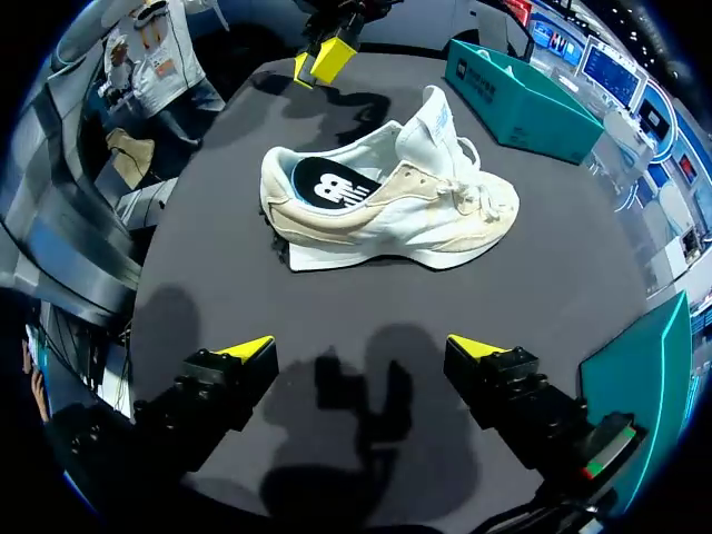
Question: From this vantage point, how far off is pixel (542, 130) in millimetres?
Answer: 316 millimetres from the camera.

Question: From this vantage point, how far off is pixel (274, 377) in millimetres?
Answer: 102 millimetres from the camera.

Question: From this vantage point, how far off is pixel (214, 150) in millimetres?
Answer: 358 millimetres from the camera.

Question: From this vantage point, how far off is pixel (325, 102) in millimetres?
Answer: 421 millimetres from the camera.

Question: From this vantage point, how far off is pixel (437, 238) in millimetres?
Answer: 213 millimetres from the camera.

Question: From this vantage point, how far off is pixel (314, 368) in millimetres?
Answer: 202 millimetres from the camera.

